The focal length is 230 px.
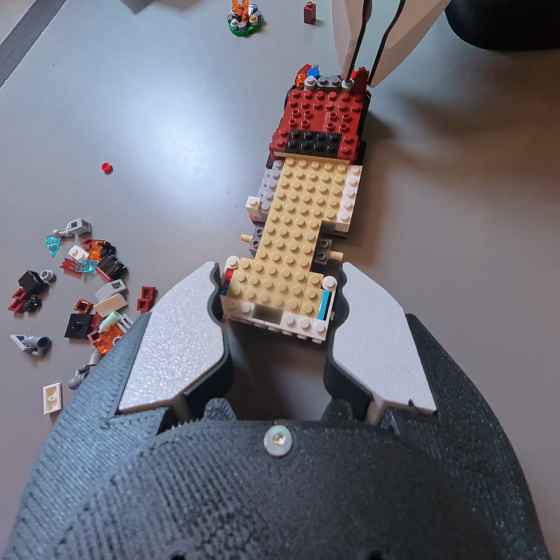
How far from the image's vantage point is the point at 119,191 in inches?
7.39

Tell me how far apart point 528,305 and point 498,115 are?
0.132 metres

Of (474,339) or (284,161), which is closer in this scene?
(474,339)

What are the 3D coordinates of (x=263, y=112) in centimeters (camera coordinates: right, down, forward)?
(-1.3, -13.6, 19.1)

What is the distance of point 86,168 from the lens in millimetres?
199

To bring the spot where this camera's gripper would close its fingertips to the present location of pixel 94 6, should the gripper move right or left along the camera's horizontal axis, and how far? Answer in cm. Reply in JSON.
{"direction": "left", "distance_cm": 21.0}

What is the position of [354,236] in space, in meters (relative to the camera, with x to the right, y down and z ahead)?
(0.048, -0.028, 0.152)

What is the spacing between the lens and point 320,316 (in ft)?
0.399

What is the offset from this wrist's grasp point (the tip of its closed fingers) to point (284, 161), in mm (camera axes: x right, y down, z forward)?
(3, -69, 10)

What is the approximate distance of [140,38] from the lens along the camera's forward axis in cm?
23.9

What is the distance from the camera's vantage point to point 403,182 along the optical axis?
0.158 metres

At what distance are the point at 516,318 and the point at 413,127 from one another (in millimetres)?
140

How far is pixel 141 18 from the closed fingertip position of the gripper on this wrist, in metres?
0.323

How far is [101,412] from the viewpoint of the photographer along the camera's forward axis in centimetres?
5.8

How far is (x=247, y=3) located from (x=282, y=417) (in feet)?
1.086

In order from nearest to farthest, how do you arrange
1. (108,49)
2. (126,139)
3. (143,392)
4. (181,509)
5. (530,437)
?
(181,509)
(143,392)
(530,437)
(126,139)
(108,49)

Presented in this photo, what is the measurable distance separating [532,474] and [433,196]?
15.1cm

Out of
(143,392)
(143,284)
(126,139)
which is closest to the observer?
(143,392)

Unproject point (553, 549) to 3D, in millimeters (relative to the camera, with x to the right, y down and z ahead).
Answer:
(117, 115, 100)

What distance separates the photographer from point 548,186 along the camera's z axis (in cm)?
14.4

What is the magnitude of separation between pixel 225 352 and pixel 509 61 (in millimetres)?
278

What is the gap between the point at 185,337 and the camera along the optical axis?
0.079 meters

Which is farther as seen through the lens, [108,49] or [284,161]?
[108,49]

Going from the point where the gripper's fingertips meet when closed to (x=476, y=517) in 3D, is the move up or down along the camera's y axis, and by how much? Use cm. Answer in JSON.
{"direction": "down", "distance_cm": 5.0}

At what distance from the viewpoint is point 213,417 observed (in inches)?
2.23

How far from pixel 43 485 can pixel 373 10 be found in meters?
0.344

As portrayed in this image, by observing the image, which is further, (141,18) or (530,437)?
(141,18)
